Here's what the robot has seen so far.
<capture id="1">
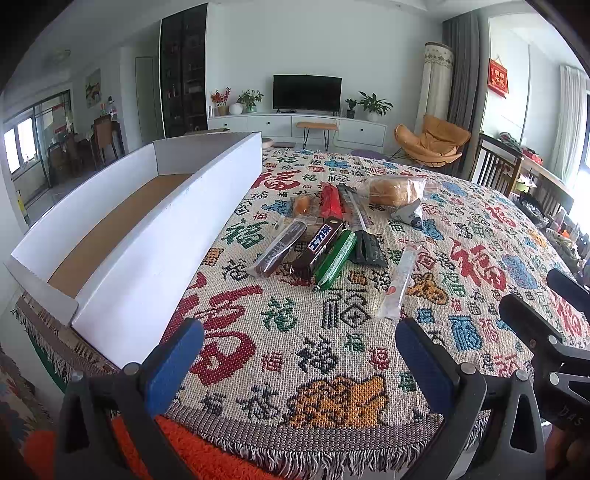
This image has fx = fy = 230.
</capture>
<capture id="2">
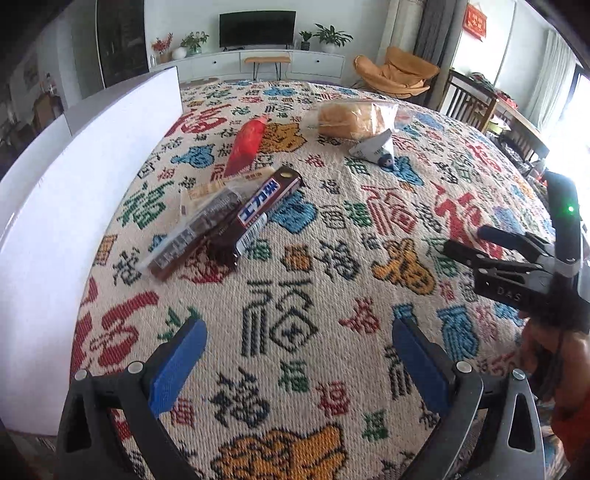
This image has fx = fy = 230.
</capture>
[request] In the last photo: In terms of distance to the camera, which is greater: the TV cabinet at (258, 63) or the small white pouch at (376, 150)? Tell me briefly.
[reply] The TV cabinet sits farther back.
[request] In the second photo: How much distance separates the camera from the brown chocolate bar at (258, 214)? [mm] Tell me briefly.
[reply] About 168 millimeters.
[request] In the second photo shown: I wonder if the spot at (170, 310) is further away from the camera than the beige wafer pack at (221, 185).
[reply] No
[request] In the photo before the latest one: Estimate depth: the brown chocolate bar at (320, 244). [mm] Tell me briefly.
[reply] Roughly 275 millimeters.
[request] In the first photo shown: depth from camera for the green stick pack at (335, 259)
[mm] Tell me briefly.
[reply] I'd say 257 millimeters.
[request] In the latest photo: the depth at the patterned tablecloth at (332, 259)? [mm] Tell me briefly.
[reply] The patterned tablecloth at (332, 259) sits about 179 millimeters away.
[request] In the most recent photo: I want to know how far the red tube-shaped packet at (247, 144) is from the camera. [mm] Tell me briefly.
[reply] The camera is 216 millimeters from the red tube-shaped packet at (247, 144).
